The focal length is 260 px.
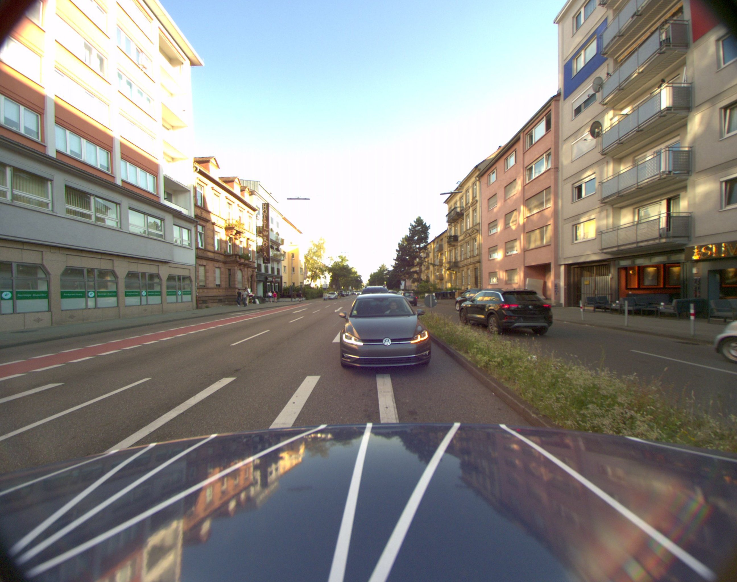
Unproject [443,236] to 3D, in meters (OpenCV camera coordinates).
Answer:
(13.75, -10.76, 48.49)

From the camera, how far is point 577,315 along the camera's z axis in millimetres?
14748

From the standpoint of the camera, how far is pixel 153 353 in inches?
304

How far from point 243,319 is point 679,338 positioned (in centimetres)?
2012

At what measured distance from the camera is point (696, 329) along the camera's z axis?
369 inches

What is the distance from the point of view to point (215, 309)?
24693mm

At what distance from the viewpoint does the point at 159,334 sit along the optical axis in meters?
11.6

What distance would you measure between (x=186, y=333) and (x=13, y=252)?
8364 millimetres

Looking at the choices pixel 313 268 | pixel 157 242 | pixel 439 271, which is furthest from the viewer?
pixel 313 268

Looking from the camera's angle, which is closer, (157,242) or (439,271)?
(157,242)

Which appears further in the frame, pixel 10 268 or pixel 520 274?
pixel 520 274

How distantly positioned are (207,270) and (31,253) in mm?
13342

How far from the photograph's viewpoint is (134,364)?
21.8 ft

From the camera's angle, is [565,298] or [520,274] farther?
[520,274]

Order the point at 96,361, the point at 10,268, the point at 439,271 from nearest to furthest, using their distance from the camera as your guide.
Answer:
the point at 96,361 → the point at 10,268 → the point at 439,271

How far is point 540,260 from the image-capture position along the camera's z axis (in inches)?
825

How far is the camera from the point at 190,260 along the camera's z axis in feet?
74.3

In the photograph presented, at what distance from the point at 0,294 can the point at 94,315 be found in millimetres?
3933

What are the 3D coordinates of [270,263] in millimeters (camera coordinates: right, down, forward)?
(-13983, -4258, 36518)

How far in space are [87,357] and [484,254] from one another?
33287 millimetres

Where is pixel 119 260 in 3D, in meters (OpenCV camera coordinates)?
(-15.63, -2.08, 16.16)

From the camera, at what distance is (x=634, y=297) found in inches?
569

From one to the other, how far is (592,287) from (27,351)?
27.7m
